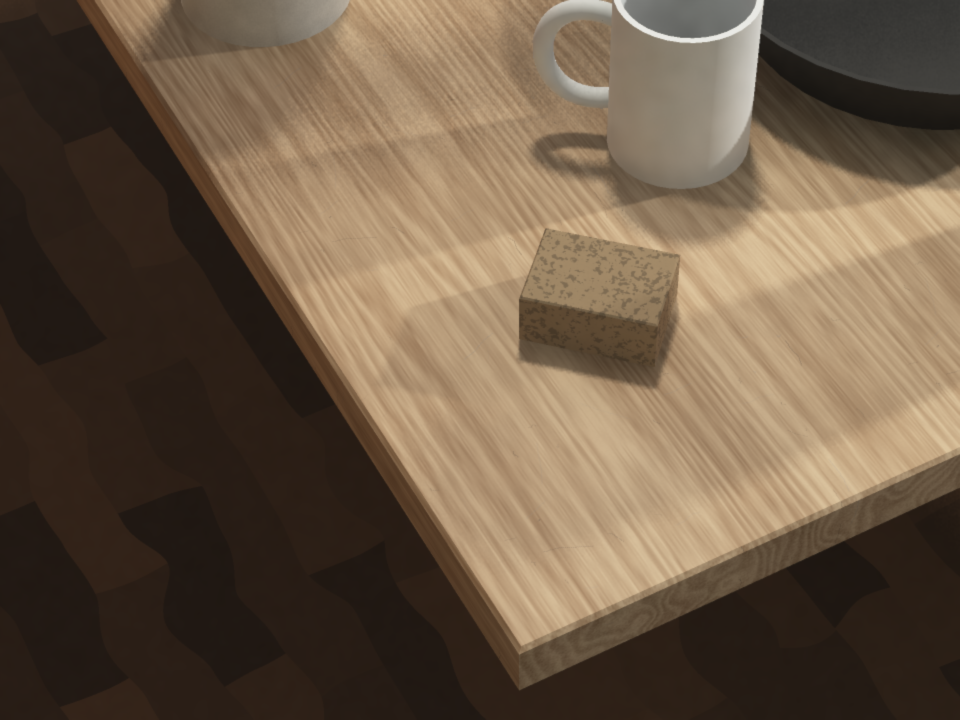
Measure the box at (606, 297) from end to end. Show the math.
Physical size ≈ 6.5 cm
Edges: (526, 281), (671, 311)
Size in the image = √((671 - 526)² + (311 - 281)²) = 148 px
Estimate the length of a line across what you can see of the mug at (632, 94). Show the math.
Physical size ≈ 9.4 cm
Edges: (556, 94), (753, 94)
Size in the image = 753 - 556 = 197 px
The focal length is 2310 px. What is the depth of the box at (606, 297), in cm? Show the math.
Depth = focal length × physical size / size in the image = 2310 × 6.5 / 148 = 101.5 cm
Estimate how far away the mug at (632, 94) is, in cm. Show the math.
Depth = focal length × physical size / size in the image = 2310 × 9.4 / 197 = 110.2 cm
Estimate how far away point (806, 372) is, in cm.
100.9
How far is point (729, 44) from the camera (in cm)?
102.2
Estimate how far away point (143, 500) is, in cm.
191.1
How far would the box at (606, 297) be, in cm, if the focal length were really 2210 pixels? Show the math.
Depth = focal length × physical size / size in the image = 2210 × 6.5 / 148 = 97.1 cm
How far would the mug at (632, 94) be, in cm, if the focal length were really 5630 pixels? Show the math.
Depth = focal length × physical size / size in the image = 5630 × 9.4 / 197 = 268.6 cm
